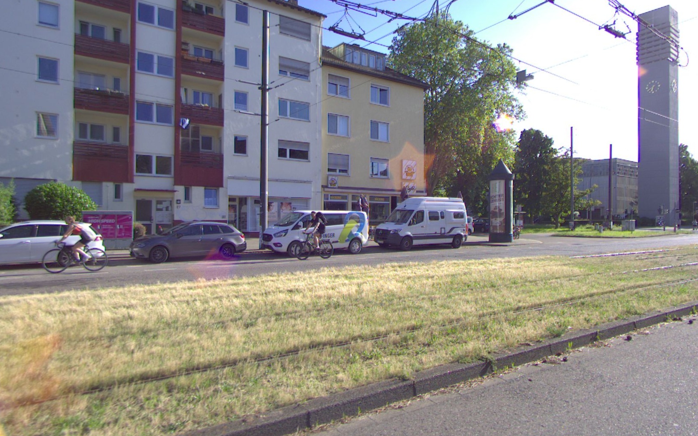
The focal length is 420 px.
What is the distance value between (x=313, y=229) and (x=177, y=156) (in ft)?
39.4

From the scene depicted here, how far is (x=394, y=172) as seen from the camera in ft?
115

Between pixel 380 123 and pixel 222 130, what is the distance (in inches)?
545

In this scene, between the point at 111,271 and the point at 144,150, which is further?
the point at 144,150

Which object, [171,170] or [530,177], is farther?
[530,177]

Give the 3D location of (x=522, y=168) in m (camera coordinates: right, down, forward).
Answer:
(28.93, -8.01, 71.37)

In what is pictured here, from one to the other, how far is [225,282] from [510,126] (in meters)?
42.7

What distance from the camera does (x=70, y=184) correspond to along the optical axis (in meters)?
19.5

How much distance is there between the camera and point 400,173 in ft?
115

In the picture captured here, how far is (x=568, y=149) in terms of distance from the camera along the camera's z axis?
5137 centimetres

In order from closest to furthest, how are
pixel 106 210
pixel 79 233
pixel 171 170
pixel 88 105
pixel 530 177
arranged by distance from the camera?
pixel 79 233 < pixel 106 210 < pixel 88 105 < pixel 171 170 < pixel 530 177

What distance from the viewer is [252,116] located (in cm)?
2724

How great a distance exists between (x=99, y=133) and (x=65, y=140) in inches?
110

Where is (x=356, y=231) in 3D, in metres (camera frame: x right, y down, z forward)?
(0.38, 0.61, 20.49)

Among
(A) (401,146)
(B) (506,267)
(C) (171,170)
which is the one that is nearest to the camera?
(B) (506,267)

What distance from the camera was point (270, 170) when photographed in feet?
91.8

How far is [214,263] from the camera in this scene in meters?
13.7

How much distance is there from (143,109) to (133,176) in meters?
6.99

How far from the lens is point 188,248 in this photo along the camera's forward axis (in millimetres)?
16041

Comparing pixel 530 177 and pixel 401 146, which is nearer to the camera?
pixel 401 146

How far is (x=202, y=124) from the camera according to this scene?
2659 centimetres

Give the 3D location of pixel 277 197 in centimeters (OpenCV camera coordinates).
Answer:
(-490, -137, 2865)

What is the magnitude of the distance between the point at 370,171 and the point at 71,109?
67.6ft
